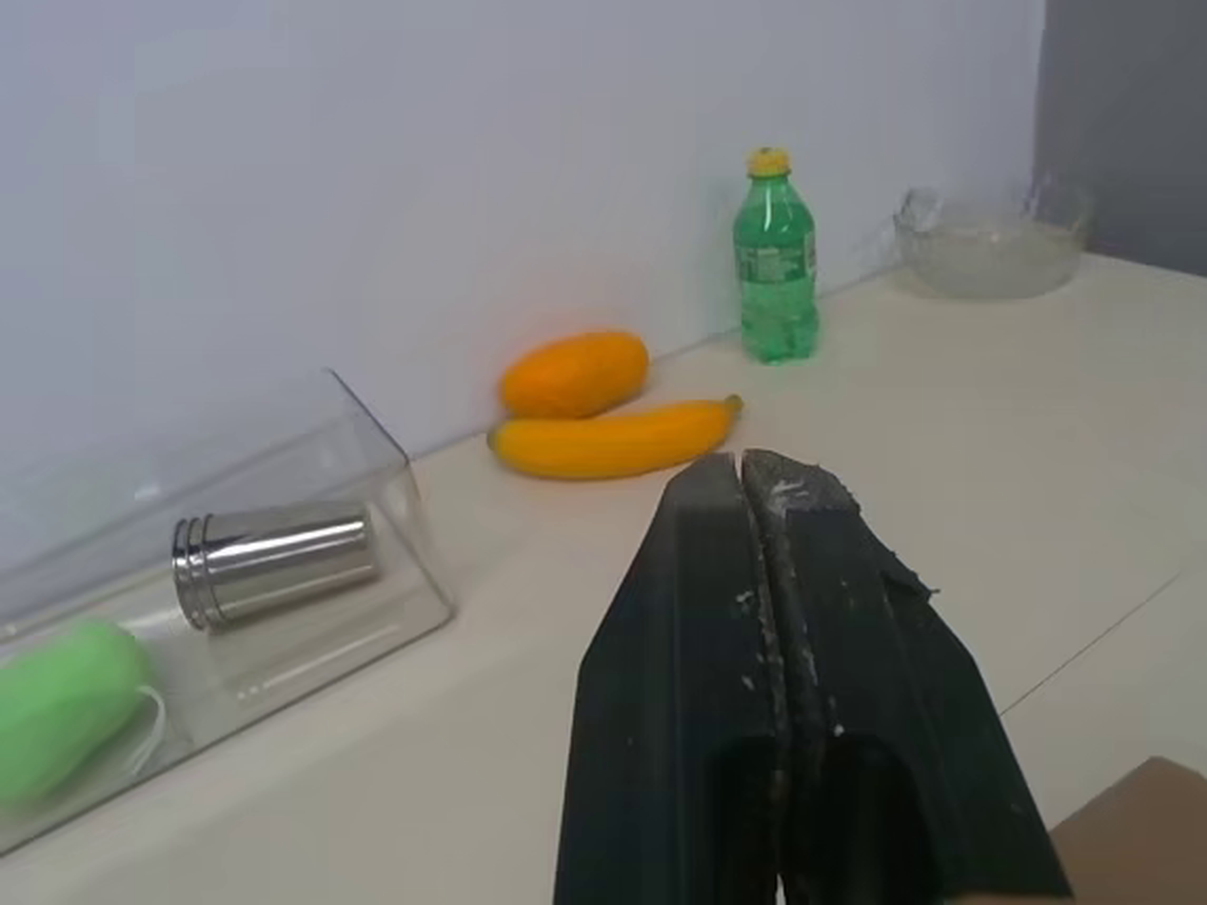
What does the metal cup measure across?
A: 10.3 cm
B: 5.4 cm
B
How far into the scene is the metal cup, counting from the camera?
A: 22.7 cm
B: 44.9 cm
B
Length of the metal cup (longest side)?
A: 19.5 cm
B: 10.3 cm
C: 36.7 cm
B
